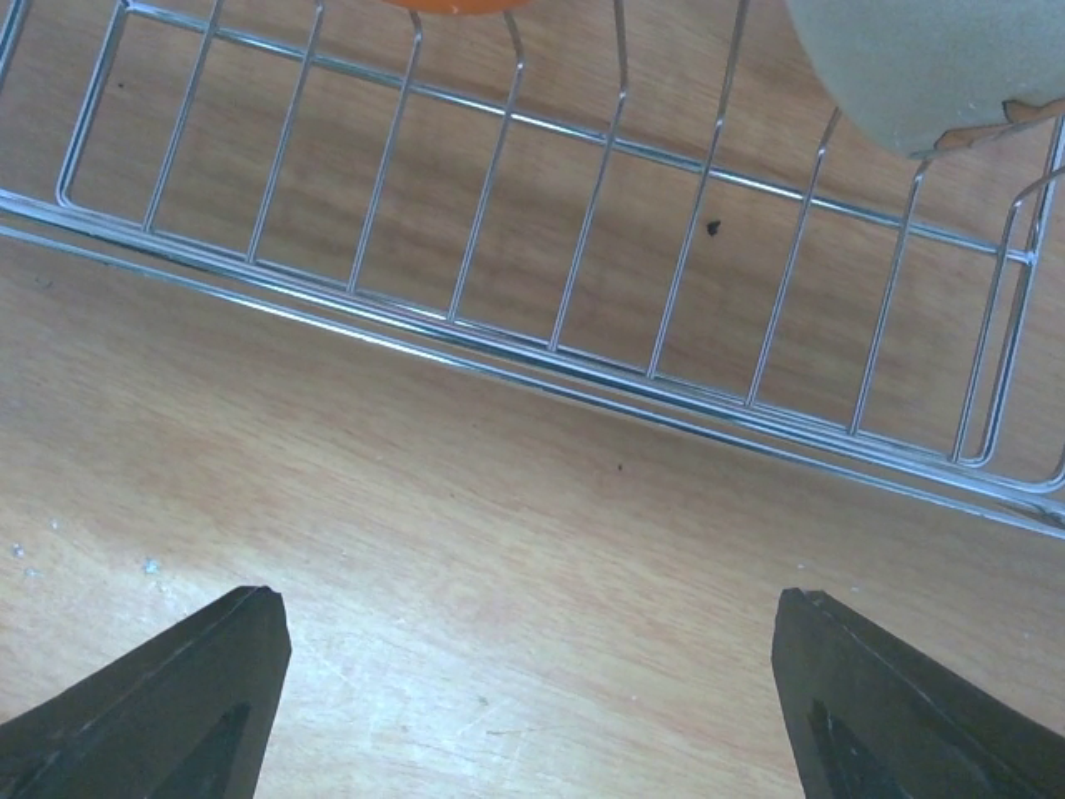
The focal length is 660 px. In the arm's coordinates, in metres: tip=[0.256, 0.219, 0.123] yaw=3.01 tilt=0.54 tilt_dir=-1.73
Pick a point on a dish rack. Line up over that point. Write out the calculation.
Dish rack: pixel (959, 473)
Spot straight below the gripper: (526, 532)
Error right in the image ≈ 0.141 m
Error up in the image ≈ 0.020 m
Image right, in the arm's axes = (cos(yaw), sin(yaw)) = (cos(3.01), sin(3.01)) = (-0.991, 0.131)
Image up, in the arm's axes = (-sin(yaw), cos(yaw)) = (-0.131, -0.991)
Move = error right × image right + error up × image up = 0.141 × (-0.991, 0.131) + 0.020 × (-0.131, -0.991) = (-0.142, -0.001) m
Goal = tip + move = (0.256, 0.219) + (-0.142, -0.001) = (0.114, 0.218) m
Length of the move = √((-0.142)² + (-0.001)²) = 0.142 m
Lined up to begin with (within 0.02 m)? 0.142 ≥ 0.02, so no
